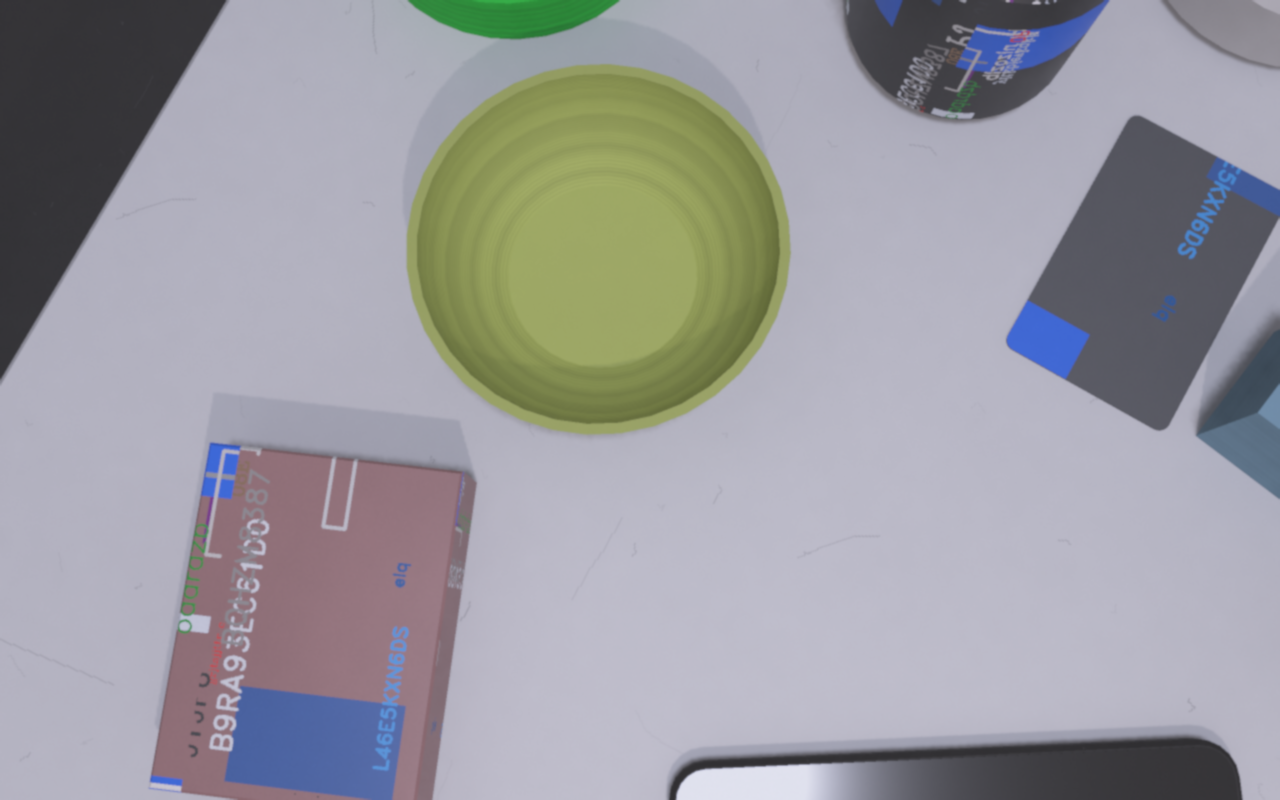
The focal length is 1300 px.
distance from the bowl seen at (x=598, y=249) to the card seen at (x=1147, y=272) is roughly 167 millimetres
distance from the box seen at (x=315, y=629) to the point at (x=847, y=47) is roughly 239 millimetres
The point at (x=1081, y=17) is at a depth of 342 millimetres.
